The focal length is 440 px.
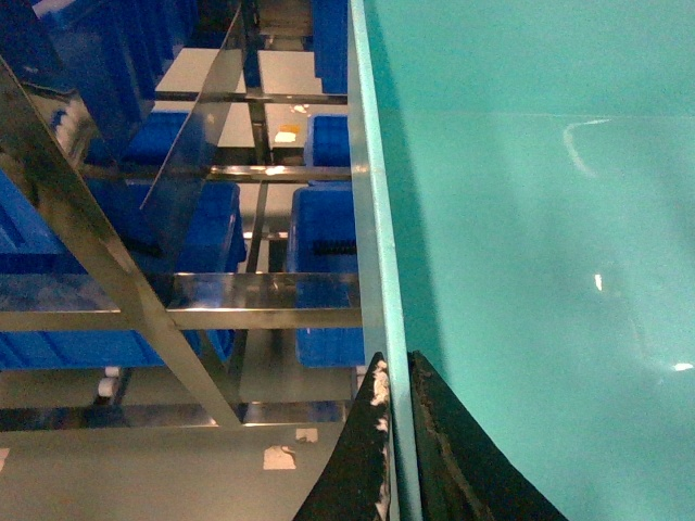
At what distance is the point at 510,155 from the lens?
0.240 meters

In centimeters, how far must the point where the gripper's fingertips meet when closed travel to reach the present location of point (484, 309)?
11.4

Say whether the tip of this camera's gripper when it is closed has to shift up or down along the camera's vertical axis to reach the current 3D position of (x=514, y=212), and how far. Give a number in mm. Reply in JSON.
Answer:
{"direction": "up", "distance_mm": 53}

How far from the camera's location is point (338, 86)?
645mm

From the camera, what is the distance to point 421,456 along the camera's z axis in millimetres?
83

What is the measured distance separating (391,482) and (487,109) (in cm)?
22.0

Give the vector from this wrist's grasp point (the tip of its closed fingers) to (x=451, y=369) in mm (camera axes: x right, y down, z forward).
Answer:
(32, 19, 87)

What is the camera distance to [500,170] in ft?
0.774

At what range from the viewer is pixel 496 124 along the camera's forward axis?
0.811ft

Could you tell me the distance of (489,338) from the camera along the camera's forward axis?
196 mm

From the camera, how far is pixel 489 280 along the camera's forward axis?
20.8 centimetres

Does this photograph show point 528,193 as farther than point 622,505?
Yes

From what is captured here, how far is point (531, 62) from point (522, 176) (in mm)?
57

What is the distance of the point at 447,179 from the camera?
9.11 inches

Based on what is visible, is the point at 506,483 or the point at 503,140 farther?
the point at 503,140

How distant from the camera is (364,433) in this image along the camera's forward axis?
7.3 cm

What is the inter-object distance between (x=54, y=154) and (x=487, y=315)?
0.226 m

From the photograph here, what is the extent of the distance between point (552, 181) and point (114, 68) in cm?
47.3

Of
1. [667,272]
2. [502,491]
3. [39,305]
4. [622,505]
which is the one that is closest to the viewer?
[502,491]

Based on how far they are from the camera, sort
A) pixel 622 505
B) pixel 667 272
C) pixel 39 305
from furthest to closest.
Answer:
pixel 39 305, pixel 667 272, pixel 622 505

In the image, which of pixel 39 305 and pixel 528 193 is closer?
pixel 528 193

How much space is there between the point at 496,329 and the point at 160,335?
1.017 feet

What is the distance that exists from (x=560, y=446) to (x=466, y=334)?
0.189ft

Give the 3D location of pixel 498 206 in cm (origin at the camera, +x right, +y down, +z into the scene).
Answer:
(7.4, -3.3, 22.7)

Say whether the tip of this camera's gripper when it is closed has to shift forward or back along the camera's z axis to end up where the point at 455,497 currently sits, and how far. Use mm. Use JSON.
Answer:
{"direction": "back", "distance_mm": 32}

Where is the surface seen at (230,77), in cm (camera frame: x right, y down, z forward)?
(-19.7, -30.7, 69.7)

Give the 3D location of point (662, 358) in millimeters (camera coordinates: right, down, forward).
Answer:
(140, 40, 200)
